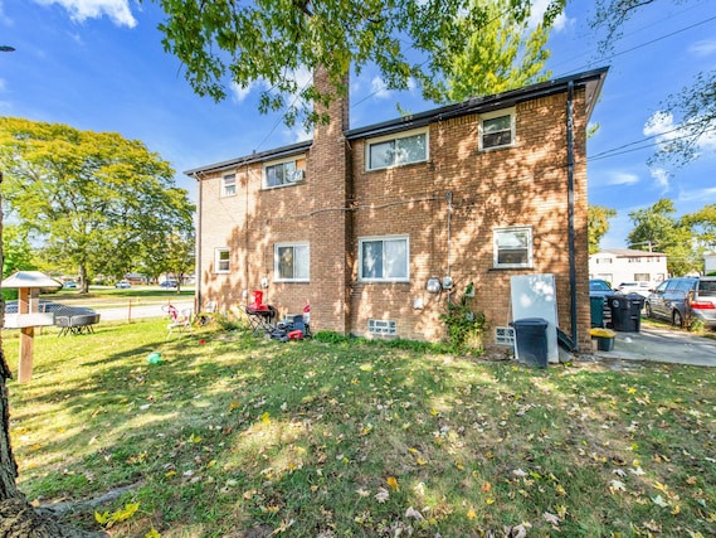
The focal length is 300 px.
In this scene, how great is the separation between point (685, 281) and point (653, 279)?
4011 cm

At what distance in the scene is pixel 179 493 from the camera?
2.67 m

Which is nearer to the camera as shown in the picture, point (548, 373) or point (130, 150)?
point (548, 373)

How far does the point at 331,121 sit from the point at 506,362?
8.07 m

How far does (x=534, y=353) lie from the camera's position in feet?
19.8

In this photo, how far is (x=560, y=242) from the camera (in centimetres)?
655

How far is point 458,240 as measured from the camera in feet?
24.9

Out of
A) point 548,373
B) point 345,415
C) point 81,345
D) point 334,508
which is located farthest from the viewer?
point 81,345

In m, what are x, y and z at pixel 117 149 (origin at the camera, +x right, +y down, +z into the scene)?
(-18.75, -9.41, 24.24)

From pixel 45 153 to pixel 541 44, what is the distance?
31.1m

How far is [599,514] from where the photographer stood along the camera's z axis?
7.48ft

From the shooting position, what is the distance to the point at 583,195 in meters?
6.38

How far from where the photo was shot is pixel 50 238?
23.1 metres

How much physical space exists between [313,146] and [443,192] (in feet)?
14.4

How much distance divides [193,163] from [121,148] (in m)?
17.5

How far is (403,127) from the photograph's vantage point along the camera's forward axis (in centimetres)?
828

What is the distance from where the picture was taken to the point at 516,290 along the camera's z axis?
6.68 metres

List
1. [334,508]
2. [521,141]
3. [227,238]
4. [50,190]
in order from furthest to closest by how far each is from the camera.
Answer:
[50,190]
[227,238]
[521,141]
[334,508]

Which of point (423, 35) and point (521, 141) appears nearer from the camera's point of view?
point (423, 35)

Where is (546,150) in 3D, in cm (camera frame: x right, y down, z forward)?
(447, -279, 674)

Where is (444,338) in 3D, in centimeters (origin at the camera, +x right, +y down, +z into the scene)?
(230, 180, 762)

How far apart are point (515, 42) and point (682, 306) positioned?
43.2 feet
